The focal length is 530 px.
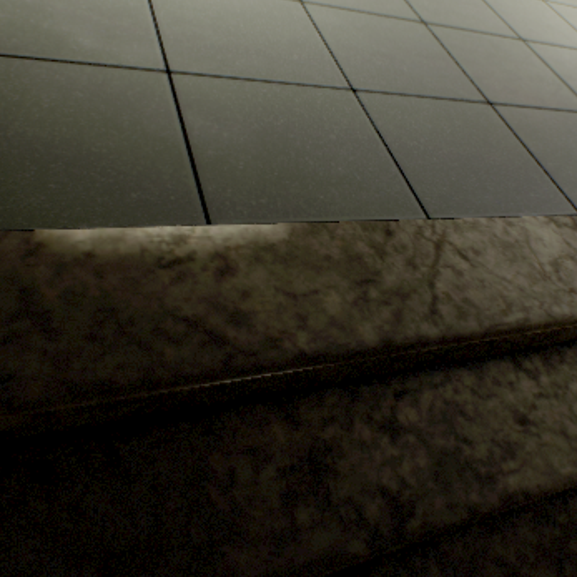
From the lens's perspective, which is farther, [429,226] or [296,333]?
[429,226]

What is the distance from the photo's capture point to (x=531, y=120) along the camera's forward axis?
64.2 inches

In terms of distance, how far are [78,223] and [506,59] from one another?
1.70 m

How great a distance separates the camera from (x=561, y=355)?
4.16 feet

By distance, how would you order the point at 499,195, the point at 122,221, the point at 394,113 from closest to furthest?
the point at 122,221, the point at 499,195, the point at 394,113

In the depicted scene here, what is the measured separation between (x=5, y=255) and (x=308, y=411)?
22.4 inches

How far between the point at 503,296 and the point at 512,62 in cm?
126

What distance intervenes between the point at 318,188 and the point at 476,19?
1480 mm

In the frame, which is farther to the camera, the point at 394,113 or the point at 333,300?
the point at 394,113

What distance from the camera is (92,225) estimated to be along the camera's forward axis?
924 mm

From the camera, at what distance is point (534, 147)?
1524 millimetres

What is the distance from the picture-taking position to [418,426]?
1.05 m

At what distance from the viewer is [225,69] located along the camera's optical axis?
1.33 metres

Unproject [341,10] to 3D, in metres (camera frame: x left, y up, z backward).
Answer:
(-0.19, 0.96, -1.75)

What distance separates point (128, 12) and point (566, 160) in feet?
4.29

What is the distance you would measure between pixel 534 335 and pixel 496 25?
1.54 meters

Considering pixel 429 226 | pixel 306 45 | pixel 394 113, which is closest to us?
pixel 429 226

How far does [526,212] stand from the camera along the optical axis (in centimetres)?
130

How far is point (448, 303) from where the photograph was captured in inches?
40.4

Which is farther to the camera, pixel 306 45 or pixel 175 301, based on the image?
pixel 306 45

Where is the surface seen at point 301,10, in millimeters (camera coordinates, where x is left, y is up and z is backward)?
(-47, 902, -1664)

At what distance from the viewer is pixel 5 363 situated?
747 millimetres

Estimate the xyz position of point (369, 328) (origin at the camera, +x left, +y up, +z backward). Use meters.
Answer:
(-0.15, -0.07, -0.94)
